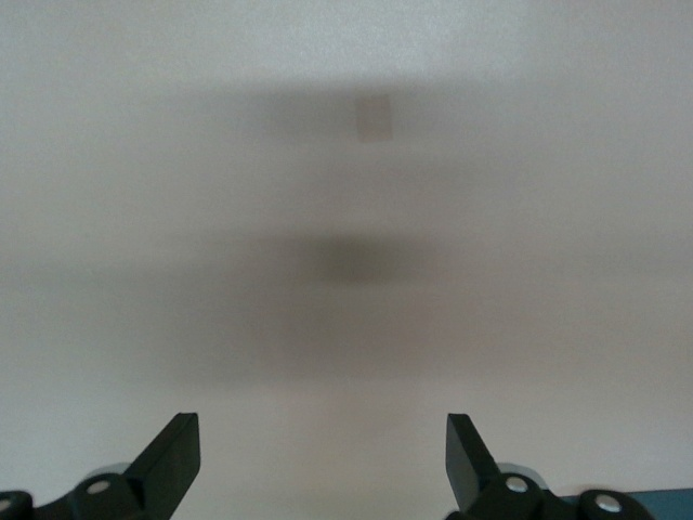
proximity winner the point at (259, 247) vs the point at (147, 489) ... The point at (147, 489).
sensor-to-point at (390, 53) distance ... 261 mm.
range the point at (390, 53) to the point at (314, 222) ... 125 mm.
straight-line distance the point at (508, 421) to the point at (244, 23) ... 394 mm.
